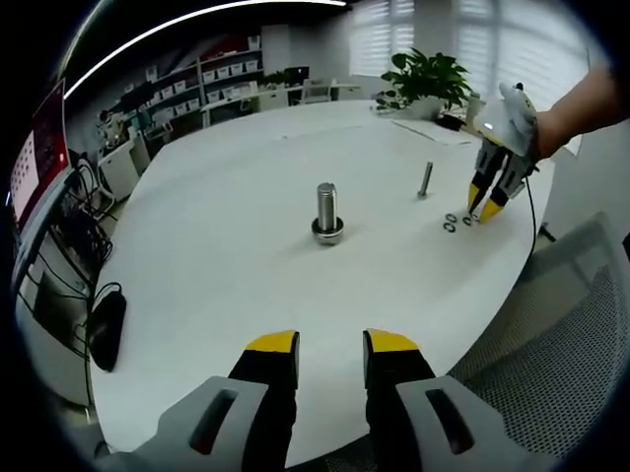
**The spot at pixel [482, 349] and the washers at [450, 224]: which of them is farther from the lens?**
washers at [450, 224]

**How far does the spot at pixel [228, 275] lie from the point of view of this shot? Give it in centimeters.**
21.7

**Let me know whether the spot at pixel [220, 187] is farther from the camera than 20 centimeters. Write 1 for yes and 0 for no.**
1

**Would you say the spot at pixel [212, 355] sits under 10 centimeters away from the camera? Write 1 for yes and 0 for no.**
0

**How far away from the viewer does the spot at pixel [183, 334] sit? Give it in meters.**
0.164

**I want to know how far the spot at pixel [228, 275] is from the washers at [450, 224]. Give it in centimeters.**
29.7

